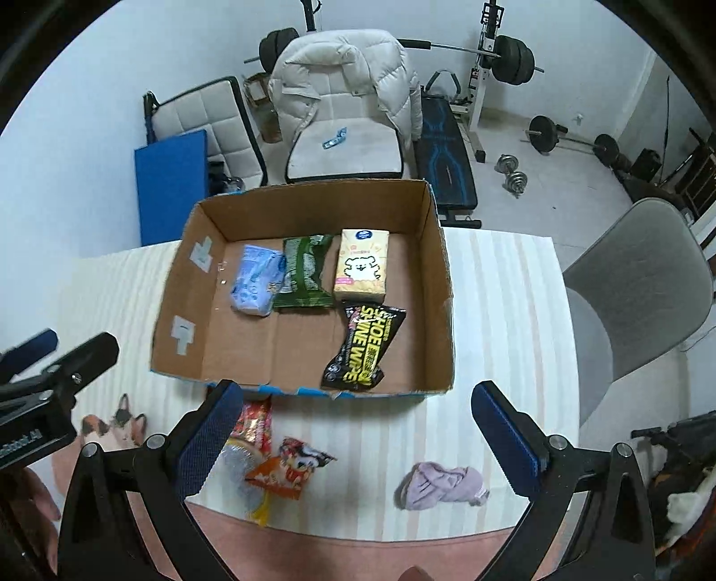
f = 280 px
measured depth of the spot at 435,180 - 46.2 inches
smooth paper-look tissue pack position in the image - 361,264
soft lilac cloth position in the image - 441,485
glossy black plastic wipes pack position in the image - 365,347
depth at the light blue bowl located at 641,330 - Not in frame
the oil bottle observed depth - No oil bottle in view
